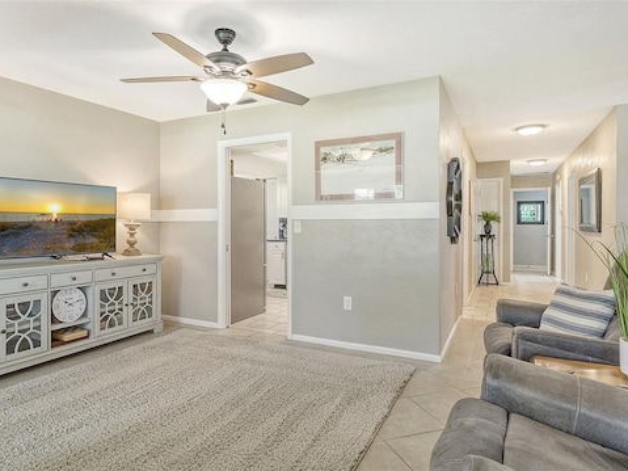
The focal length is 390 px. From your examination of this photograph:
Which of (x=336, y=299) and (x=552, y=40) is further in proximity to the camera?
(x=336, y=299)

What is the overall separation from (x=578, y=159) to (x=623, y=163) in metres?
2.29

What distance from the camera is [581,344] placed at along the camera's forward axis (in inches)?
77.2

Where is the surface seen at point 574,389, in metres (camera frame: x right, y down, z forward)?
(0.91, 0.54, 1.42)

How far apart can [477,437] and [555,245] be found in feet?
29.9

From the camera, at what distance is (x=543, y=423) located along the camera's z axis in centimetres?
141

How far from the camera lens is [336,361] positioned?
3.23 m

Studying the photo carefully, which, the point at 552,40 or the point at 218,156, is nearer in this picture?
the point at 552,40

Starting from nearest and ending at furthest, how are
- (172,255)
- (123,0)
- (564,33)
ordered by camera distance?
(123,0) → (564,33) → (172,255)

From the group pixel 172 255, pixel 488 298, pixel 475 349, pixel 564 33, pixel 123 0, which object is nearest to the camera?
pixel 123 0

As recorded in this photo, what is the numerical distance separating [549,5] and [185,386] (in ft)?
10.6

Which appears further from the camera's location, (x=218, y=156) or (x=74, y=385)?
(x=218, y=156)

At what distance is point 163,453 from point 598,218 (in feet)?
16.7

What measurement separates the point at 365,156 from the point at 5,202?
294 centimetres

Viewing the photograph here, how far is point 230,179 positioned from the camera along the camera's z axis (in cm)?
434

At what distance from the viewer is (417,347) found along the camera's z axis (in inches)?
133

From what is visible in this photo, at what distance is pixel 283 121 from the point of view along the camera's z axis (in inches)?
153

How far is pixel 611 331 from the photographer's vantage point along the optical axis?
6.95ft

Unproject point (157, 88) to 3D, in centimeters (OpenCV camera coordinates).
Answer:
(-139, -131, 345)

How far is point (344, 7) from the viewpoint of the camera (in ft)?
7.22

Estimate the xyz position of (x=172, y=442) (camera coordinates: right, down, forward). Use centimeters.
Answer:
(-74, 107, 202)

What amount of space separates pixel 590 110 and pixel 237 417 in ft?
14.9

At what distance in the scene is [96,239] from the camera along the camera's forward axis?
11.9 feet
